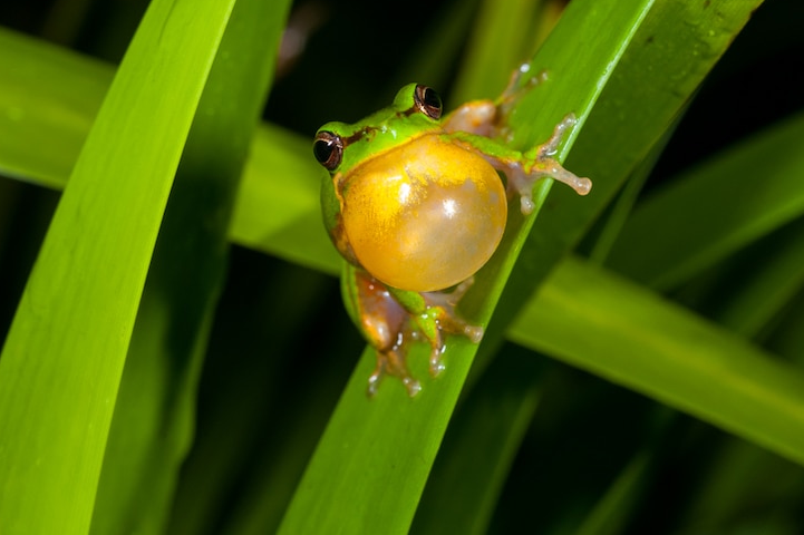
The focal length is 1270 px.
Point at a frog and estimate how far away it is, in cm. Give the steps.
Pixel: (425, 213)
Opposite edges: (367, 391), (523, 66)
Size in the image = √((523 - 367)² + (391 - 66)²) = 361 px
Physical size ≈ 3.9 cm
Distance = focal length · physical size / size in the image = 1270 · 3.9 / 361 = 13.7 cm
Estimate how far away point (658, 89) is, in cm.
12.8
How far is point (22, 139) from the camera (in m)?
0.142
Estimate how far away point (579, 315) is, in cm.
14.8
